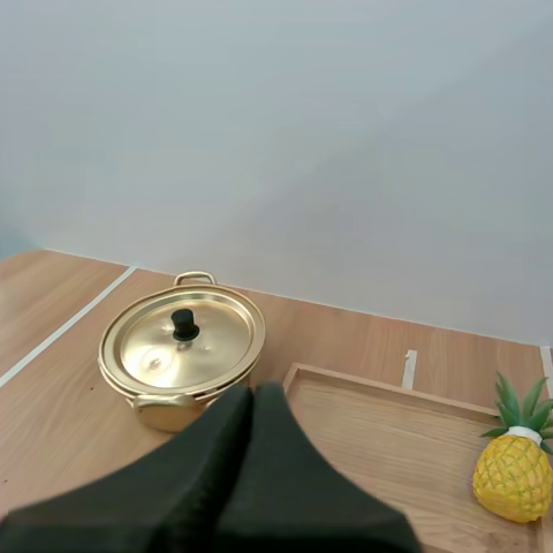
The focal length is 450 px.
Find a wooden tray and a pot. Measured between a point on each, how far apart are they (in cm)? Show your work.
Wooden tray: pixel (407, 444), depth ~ 44.3 cm
Pot: pixel (189, 340), depth ~ 46.1 cm
Gap across the image ~ 24.2 cm
Depth gap = 46.1 - 44.3 = 1.8 cm
Total distance = sqrt(gap across the image**2 + depth gap**2) = sqrt(24.2**2 + 1.8**2) = 24.3 cm
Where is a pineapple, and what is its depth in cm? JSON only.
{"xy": [514, 475], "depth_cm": 35.5}
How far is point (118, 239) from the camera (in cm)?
70.5
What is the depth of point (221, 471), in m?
0.075
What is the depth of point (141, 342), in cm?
46.7
